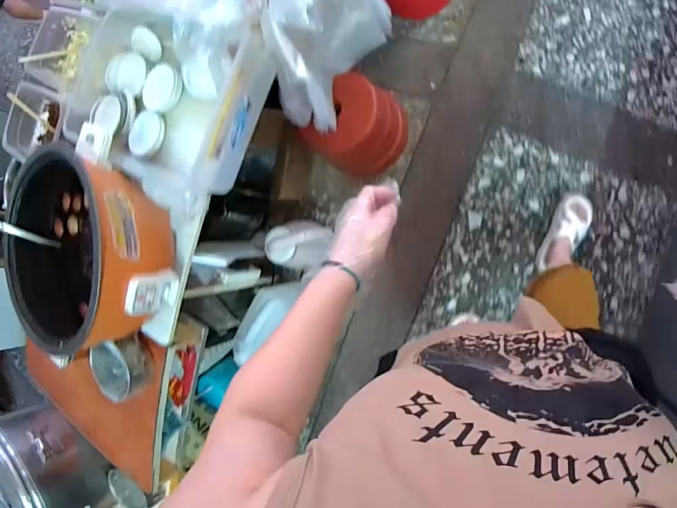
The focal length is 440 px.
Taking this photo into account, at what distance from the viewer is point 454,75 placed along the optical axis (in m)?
1.341

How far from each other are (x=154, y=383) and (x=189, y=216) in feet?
1.350

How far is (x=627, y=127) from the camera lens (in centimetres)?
115.4

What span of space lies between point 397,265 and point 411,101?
21.89 inches

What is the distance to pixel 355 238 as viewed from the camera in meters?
0.498

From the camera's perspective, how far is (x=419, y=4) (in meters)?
1.222

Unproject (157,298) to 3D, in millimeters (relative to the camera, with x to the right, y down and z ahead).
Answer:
(-325, 82, 730)

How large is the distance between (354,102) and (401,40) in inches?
15.96

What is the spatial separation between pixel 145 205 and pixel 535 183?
1116mm

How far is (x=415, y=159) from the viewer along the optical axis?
4.624 feet

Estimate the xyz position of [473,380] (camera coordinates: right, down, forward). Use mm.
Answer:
(91, 90, 288)

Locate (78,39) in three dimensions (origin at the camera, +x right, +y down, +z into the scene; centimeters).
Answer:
(-74.6, -53.2, 93.6)

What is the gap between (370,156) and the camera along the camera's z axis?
50.46 inches

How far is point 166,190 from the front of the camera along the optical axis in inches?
32.46

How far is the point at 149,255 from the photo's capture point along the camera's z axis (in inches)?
28.27

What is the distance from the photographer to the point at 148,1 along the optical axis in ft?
1.994

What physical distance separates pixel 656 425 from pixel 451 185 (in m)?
1.207
